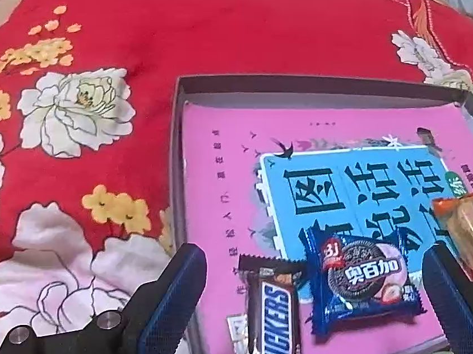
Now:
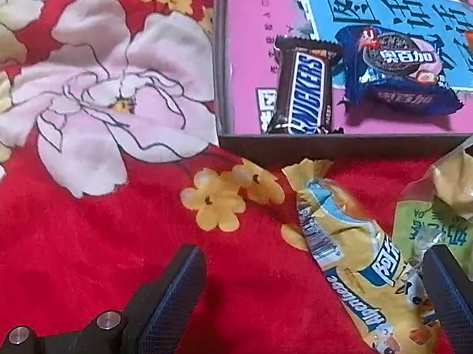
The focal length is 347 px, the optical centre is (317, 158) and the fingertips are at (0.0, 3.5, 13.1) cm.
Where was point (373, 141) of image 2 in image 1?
out of view
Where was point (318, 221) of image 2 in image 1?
out of view
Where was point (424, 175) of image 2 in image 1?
out of view
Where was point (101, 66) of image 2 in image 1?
[68, 271]
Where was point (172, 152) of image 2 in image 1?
out of view
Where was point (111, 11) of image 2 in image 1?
[67, 226]
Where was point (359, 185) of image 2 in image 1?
out of view
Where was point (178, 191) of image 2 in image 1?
out of view
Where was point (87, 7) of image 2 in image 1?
[42, 218]
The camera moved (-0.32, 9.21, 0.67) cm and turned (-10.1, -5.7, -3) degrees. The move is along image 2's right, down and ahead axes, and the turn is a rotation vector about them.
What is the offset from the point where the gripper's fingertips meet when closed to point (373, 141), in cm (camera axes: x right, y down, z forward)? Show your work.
Match in image 1: out of view, so can't triangulate
Estimated depth: about 15.3 cm
Right of the camera = (x - centre x) * depth / focal length = (373 - 317) * 15.3 / 347 = 2.5 cm
Down from the camera = (y - centre y) * depth / focal length = (141 - 158) * 15.3 / 347 = -0.7 cm
From the fingertips = (right, down, depth) - fingertips = (2.5, -0.7, 15.3) - (0.0, 3.5, 13.1) = (2.5, -4.2, 2.2) cm
Would the fingertips close on that exact spot? no
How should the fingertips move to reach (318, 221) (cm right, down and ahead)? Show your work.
Match in image 1: out of view, so can't triangulate
Estimated depth: about 13.4 cm
Right of the camera = (x - centre x) * depth / focal length = (318 - 317) * 13.4 / 347 = 0.0 cm
Down from the camera = (y - centre y) * depth / focal length = (221 - 158) * 13.4 / 347 = 2.4 cm
From the fingertips = (right, down, depth) - fingertips = (0.0, 2.4, 13.4) - (0.0, 3.5, 13.1) = (0.0, -1.1, 0.3) cm
Would the fingertips close on that exact spot? maybe
